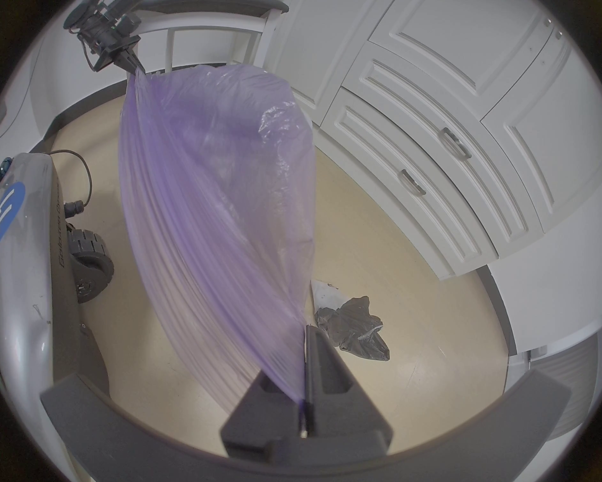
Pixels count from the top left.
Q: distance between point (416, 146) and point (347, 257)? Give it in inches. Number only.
15.9
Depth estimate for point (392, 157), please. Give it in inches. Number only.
18.8
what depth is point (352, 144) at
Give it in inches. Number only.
21.3
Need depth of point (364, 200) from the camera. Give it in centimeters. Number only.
60.0
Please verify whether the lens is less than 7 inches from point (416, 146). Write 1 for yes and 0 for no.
0
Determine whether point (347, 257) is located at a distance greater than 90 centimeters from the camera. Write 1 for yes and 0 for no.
0
